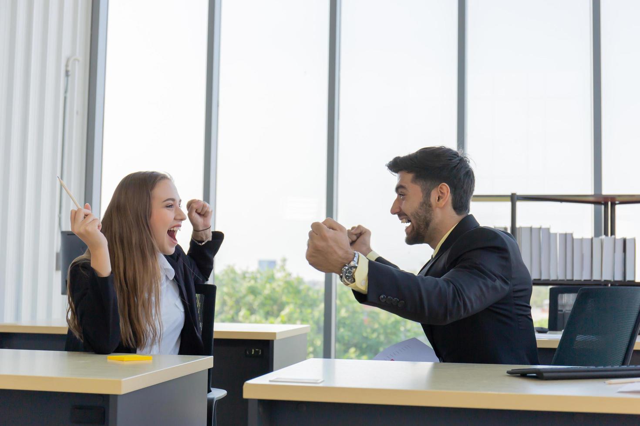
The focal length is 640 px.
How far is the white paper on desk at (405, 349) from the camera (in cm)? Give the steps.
Edge pixels: (372, 358), (438, 361)
True span: about 19.1 cm
Apparent span = sqrt((438 - 372)^2 + (361 - 358)^2) = 66 px
Distance = focal length * true span / apparent span = 640 * 19.1 / 66 = 185.2 cm
